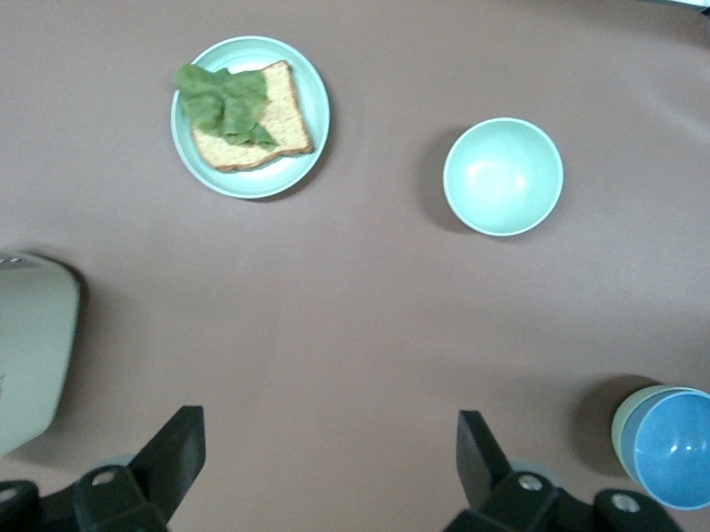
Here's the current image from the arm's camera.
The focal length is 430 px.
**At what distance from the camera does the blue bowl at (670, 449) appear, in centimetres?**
Roughly 53.3 cm

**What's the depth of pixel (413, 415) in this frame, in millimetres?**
Roughly 569 mm

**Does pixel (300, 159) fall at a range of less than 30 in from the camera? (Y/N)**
Y

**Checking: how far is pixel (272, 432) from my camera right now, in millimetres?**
Roughly 580 mm

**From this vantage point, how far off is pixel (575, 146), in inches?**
Roughly 21.4 in

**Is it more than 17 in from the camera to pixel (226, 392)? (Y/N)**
Y

